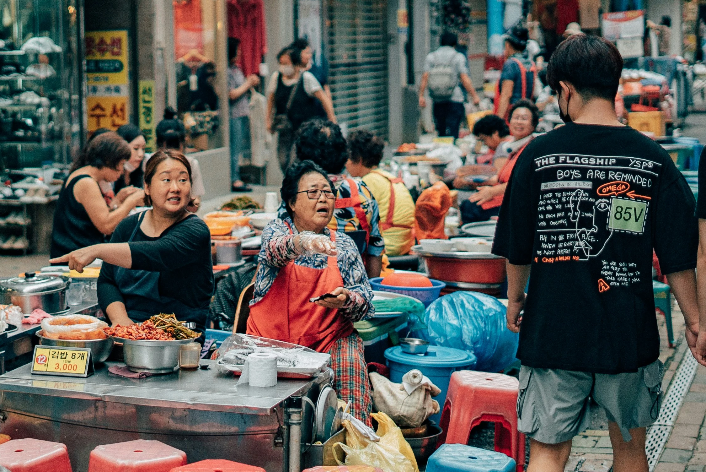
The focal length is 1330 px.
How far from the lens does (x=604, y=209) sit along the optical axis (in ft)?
15.4

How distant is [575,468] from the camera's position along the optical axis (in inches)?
280

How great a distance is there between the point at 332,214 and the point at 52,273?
2.12 meters

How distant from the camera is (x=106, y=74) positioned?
50.1ft

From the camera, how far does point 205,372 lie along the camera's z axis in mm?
6303

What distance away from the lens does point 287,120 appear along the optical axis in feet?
53.9

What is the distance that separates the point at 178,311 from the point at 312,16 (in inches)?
556

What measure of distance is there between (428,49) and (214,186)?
10190mm

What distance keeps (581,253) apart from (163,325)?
2378mm

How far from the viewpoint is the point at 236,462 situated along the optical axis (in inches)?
226

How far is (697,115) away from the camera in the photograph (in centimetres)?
3319

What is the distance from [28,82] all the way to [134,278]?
7252 millimetres

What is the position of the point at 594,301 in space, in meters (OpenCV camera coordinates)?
(0.84, 0.23, 4.70)

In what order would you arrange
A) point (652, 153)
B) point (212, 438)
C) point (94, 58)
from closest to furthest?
point (652, 153) < point (212, 438) < point (94, 58)

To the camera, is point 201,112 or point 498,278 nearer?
point 498,278

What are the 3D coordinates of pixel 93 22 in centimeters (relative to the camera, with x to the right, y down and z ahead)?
(-307, -253, 1556)

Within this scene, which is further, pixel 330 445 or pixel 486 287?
pixel 486 287

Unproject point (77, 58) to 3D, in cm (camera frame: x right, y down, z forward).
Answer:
(-300, -193, 1425)

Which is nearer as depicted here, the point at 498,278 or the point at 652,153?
the point at 652,153

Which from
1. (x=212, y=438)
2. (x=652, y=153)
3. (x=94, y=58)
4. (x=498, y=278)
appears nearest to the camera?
(x=652, y=153)

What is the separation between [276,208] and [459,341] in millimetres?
2801

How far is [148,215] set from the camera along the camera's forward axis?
6.89 metres

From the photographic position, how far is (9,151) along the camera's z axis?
13360 millimetres
